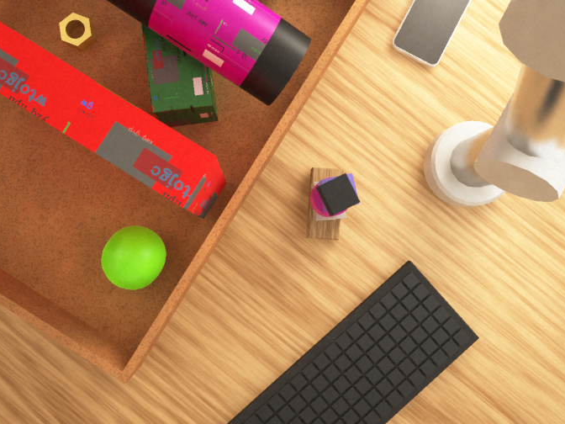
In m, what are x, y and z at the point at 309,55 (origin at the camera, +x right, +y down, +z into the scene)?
(0.036, -0.207, 0.648)

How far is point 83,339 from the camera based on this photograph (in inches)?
22.12

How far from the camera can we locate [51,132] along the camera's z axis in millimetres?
624

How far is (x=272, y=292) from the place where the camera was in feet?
2.076

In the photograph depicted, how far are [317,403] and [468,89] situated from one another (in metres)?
0.453

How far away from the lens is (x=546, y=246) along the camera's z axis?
0.656 metres

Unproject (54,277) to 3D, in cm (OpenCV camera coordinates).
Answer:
(-29.4, 8.4, 61.5)

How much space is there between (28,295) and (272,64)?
0.403 m

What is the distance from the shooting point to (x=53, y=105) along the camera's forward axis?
43.6 cm

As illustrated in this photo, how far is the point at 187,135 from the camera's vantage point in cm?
63.4

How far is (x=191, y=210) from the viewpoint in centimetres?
48.8

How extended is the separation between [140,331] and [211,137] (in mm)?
267

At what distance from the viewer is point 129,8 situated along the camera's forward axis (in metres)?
0.498

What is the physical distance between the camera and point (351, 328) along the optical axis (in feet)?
2.032

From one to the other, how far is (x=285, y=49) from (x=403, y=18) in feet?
0.772

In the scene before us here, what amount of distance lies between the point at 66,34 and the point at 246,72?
26.7 centimetres

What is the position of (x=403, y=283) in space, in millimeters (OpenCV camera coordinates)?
(154, 90, 629)
